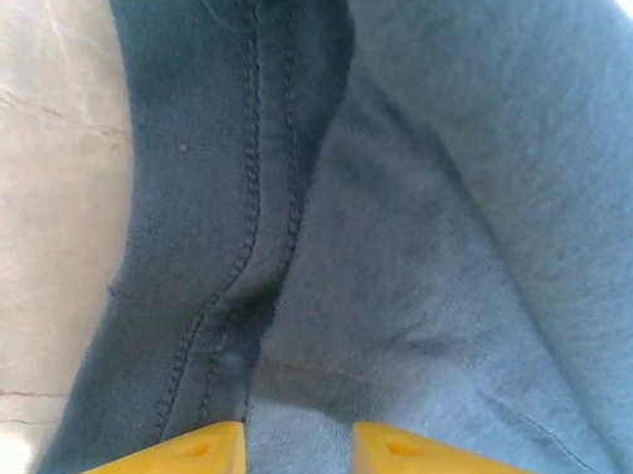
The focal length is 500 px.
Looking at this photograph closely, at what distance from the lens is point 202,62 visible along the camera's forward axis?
0.079 metres

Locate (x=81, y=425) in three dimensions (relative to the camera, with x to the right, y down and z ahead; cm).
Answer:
(-4.3, 3.5, 8.8)

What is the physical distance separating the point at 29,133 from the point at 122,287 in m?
0.028

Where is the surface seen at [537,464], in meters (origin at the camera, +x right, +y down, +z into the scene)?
(0.058, 0.060, 0.130)

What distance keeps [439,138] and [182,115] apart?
47 mm

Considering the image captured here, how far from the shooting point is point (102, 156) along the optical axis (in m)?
0.077

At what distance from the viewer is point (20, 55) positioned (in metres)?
0.069

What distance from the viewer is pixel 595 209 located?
0.103m

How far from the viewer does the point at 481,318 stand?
0.110m

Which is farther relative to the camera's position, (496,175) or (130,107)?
(496,175)

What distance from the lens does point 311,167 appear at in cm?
9.1

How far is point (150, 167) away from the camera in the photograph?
0.080 m

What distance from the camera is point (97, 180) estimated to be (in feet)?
0.255

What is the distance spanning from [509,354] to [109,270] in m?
0.088

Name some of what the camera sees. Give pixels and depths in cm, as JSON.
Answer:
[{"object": "t-shirt", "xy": [467, 208], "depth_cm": 10.3}]

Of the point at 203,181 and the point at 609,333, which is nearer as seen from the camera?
the point at 203,181

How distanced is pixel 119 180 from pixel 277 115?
0.028 metres
